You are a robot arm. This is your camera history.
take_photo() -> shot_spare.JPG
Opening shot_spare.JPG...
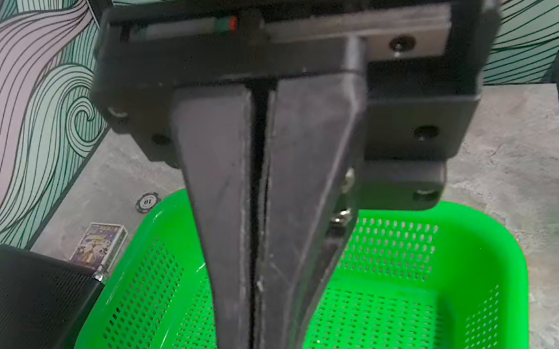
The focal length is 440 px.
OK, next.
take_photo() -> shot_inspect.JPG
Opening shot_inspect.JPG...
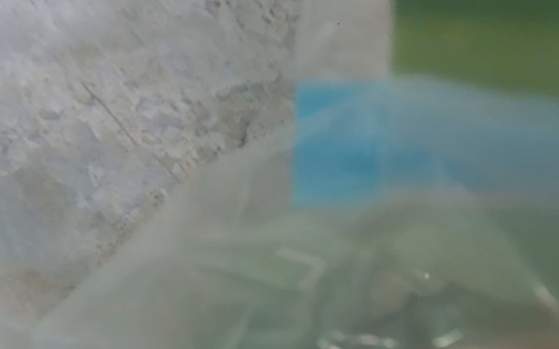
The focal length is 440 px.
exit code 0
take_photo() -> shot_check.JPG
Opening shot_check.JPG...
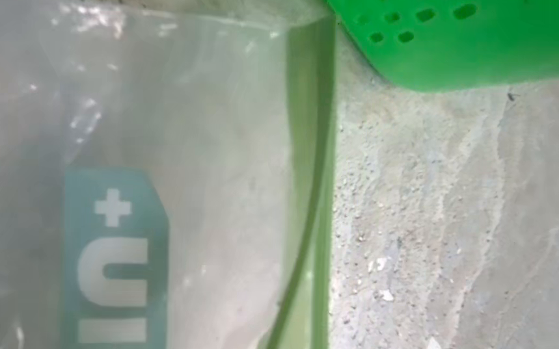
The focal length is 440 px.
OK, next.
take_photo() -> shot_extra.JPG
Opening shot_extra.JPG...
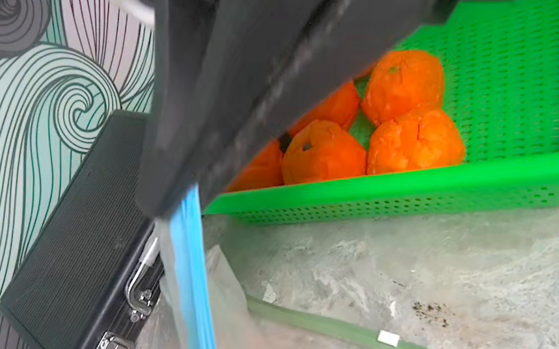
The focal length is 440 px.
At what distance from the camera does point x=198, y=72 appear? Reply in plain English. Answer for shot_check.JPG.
The scene depth at point x=198, y=72 is 14.1 centimeters.
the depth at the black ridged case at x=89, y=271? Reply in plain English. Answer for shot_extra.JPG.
Along the camera's viewing axis, the black ridged case at x=89, y=271 is 44.7 centimeters out.
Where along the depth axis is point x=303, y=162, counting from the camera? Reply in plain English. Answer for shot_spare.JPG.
Measured from the camera, point x=303, y=162 is 10.2 centimeters away.
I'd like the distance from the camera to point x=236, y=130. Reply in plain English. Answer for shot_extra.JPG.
The scene depth at point x=236, y=130 is 10.3 centimeters.
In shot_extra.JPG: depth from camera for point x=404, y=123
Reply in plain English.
The depth of point x=404, y=123 is 35.2 centimeters.
